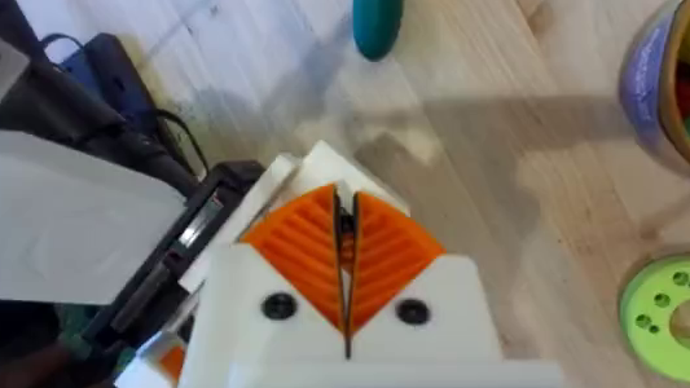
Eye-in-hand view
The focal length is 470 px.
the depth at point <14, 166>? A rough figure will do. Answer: Point <14, 166> sits about 129 mm away.
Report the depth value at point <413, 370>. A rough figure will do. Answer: Looks like 102 mm.
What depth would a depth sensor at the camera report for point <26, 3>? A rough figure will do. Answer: 417 mm or so.
